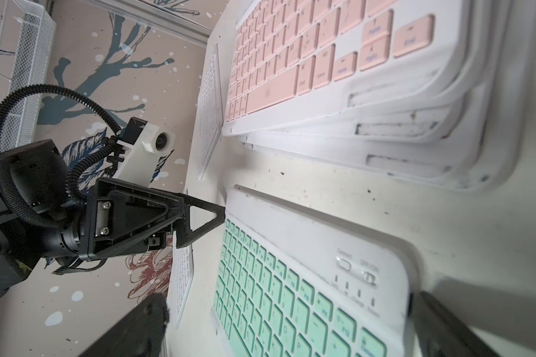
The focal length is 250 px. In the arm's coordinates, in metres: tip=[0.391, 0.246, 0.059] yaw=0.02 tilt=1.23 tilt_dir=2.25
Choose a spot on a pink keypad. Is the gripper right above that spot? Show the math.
Pink keypad: at (299, 33)
Where the gripper would land: (369, 300)
Offset right in the image ≈ -0.004 m
Offset up in the image ≈ 0.138 m
Image right, in the arm's axes = (cos(yaw), sin(yaw)) = (cos(0.02), sin(0.02)) = (1.000, 0.020)
Image up, in the arm's axes = (-sin(yaw), cos(yaw)) = (-0.020, 1.000)
Move = offset right × image right + offset up × image up = -0.004 × (1.000, 0.020) + 0.138 × (-0.020, 1.000) = (-0.007, 0.138) m
New position = tip + move = (0.391, 0.246) + (-0.007, 0.138) = (0.384, 0.384) m
Distance to move = √((-0.007)² + 0.138²) = 0.138 m
Lined up (within 0.02 m)? 0.138 ≥ 0.02, so no
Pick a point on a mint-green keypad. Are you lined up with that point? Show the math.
Mint-green keypad: at (260, 274)
Where the gripper would land: (369, 300)
Offset right in the image ≈ -0.116 m
Offset up in the image ≈ 0.008 m
Image right, in the arm's axes = (cos(yaw), sin(yaw)) = (cos(0.02), sin(0.02)) = (1.000, 0.020)
Image up, in the arm's axes = (-sin(yaw), cos(yaw)) = (-0.020, 1.000)
Move = offset right × image right + offset up × image up = -0.116 × (1.000, 0.020) + 0.008 × (-0.020, 1.000) = (-0.116, 0.006) m
New position = tip + move = (0.391, 0.246) + (-0.116, 0.006) = (0.275, 0.252) m
Distance to move = √((-0.116)² + 0.006²) = 0.116 m
Lined up (within 0.02 m)? 0.116 ≥ 0.02, so no
